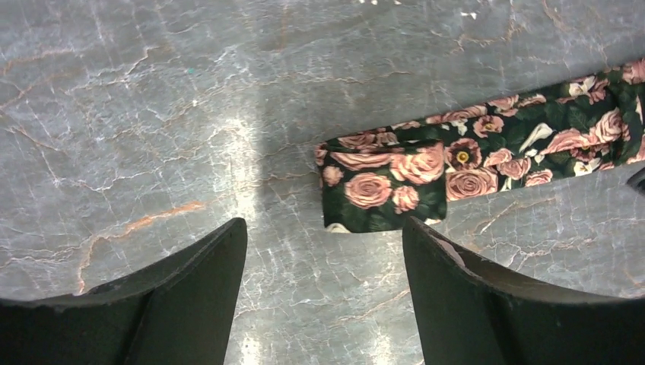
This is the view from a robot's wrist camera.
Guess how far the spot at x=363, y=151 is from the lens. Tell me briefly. I'd say 6.7 inches.
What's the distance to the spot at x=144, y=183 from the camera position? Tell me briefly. Around 8.1 inches.
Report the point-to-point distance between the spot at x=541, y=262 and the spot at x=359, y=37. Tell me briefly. The distance is about 8.0 inches.
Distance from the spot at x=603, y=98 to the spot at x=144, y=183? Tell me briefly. roughly 11.4 inches
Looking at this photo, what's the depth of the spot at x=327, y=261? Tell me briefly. Its depth is about 8.9 inches.
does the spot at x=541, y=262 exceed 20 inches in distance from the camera no
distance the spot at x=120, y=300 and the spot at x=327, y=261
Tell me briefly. ~6.7 inches
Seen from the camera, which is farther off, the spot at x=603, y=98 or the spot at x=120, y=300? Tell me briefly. The spot at x=603, y=98 is deeper.
